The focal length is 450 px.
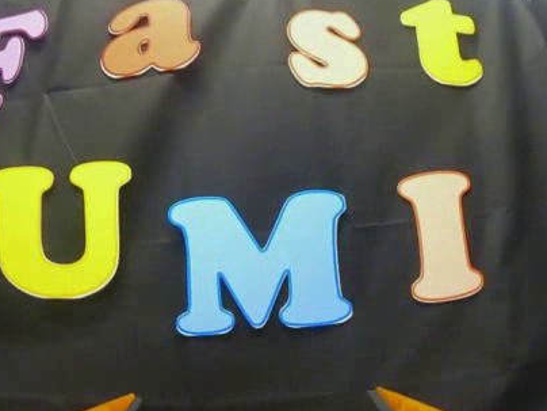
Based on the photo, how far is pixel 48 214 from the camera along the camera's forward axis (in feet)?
2.74

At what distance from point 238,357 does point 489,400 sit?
1.842ft

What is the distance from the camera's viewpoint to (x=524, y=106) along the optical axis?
950 mm

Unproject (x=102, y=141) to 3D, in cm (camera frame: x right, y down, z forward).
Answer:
(-36.5, -15.6, 88.1)

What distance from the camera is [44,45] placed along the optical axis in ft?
3.05

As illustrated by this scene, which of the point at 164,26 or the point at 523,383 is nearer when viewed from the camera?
the point at 523,383

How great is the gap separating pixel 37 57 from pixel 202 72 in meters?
0.43

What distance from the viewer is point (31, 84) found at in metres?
0.90

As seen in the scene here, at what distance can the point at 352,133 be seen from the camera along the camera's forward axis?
92.6cm

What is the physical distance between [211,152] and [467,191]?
56.4 cm

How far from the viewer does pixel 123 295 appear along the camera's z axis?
0.82 m

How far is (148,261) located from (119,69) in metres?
0.50

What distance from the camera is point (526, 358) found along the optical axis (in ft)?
2.63

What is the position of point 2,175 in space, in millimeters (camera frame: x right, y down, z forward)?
(-598, -79, 836)

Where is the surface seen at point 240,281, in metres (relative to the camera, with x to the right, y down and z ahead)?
(-0.064, 0.167, 0.841)

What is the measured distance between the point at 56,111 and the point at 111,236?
0.36m

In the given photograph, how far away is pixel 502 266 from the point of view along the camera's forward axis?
0.86 m

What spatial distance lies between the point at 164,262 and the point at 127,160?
0.25m

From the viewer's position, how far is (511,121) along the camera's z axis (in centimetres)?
94.8
